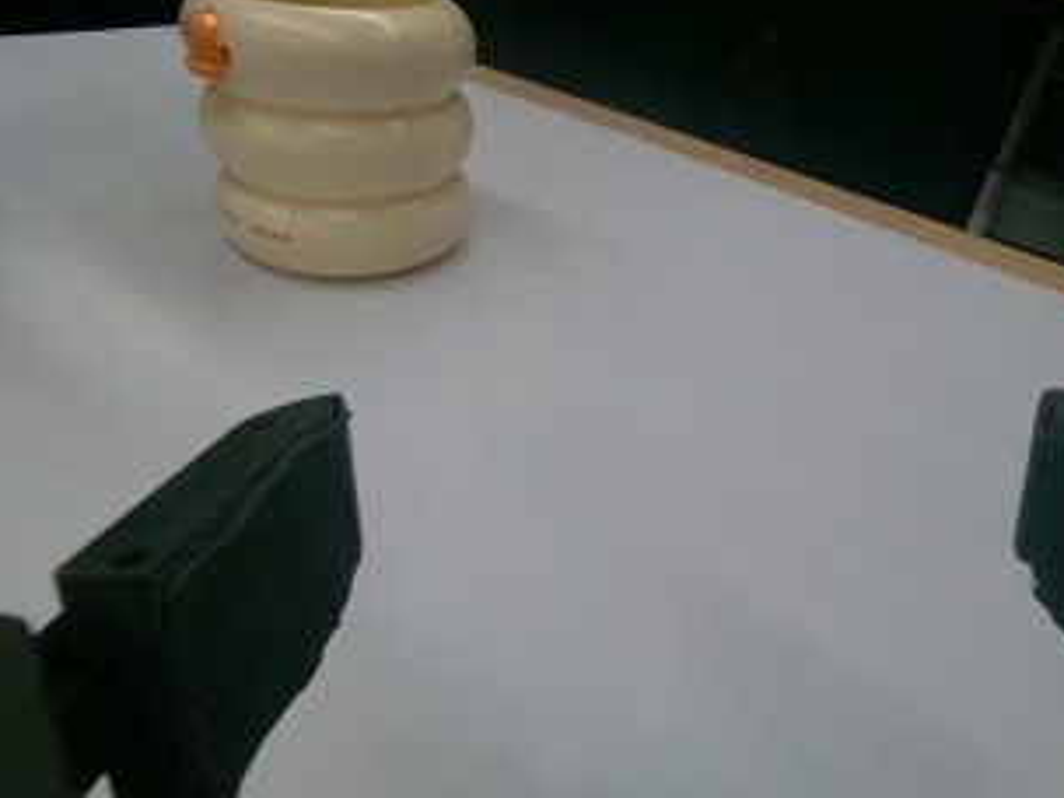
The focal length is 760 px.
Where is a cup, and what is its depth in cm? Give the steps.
Location: (327, 50)
Edges: (201, 122), (470, 122)
Apparent span = 470 − 201 = 269 px
Real span ≈ 9.7 cm
Distance from the camera = focal length × real span ÷ apparent span = 760 × 9.7 ÷ 269 = 27.4 cm
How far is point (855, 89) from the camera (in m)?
1.573
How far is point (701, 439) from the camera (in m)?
0.251
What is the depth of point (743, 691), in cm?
17.5
